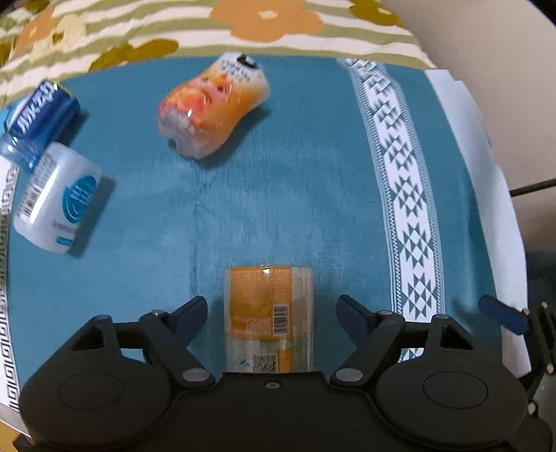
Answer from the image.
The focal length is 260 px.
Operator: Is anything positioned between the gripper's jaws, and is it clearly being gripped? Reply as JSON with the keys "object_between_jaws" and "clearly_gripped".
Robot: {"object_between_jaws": "orange can-like cylinder", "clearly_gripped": false}
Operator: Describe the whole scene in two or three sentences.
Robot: A black gripper reaches in from the bottom of the view over a blue-teal cloth with white patterned bands. An orange can-like cylinder sits between its jaws, while an orange and white object lies near the top and a blue one and a white one lie at the left. A striped fabric in cream, green and orange runs along the top edge.
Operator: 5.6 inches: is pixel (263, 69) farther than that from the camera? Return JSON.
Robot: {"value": true}
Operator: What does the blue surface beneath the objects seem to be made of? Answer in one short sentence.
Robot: It seems to be made of woven fabric.
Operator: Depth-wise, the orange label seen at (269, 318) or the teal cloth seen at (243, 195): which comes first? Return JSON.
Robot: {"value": "orange label"}
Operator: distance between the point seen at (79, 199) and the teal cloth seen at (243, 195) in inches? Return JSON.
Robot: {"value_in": 5.2}
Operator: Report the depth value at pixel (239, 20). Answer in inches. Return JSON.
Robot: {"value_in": 18.6}
